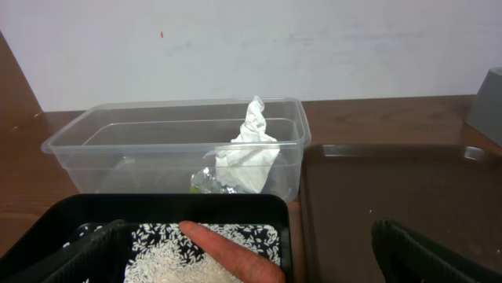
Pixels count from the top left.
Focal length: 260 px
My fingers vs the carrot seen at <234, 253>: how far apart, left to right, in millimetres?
left: 17 millimetres
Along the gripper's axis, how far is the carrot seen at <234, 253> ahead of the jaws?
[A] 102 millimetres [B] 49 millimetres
[A]
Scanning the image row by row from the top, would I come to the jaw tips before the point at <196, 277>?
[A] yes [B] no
[A]
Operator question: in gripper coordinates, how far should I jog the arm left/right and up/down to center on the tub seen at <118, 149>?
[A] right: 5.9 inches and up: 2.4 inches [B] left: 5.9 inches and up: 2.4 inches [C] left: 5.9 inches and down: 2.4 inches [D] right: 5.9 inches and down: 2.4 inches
[C]
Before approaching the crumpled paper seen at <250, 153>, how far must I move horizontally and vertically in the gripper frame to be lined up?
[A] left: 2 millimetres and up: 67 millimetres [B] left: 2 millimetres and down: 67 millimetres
[B]
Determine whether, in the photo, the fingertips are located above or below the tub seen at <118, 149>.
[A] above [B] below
[B]
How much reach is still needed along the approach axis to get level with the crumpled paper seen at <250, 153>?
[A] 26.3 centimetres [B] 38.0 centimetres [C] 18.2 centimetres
[C]
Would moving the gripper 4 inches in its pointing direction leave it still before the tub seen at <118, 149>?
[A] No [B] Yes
[B]
